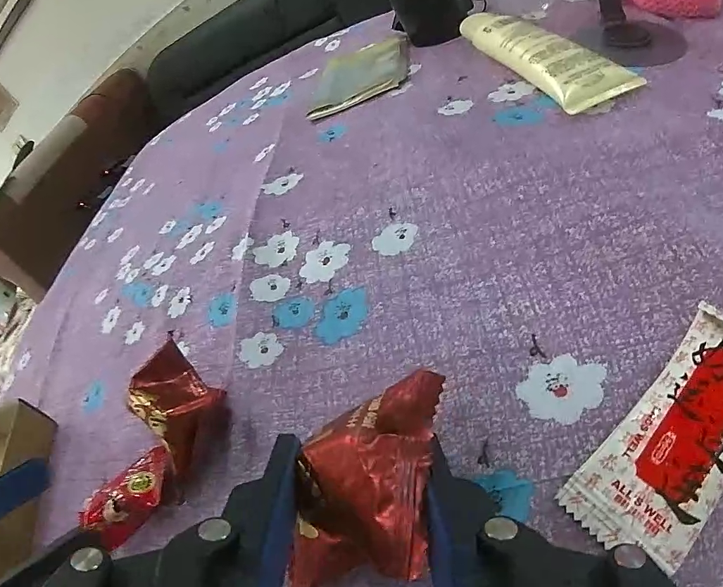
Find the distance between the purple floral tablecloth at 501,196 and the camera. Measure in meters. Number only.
0.17
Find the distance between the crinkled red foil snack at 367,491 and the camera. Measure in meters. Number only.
0.09
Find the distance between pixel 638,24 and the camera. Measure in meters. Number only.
0.20
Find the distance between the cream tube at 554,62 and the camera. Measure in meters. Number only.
0.19
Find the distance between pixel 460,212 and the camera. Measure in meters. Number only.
0.17
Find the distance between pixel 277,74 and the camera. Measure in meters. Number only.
0.45
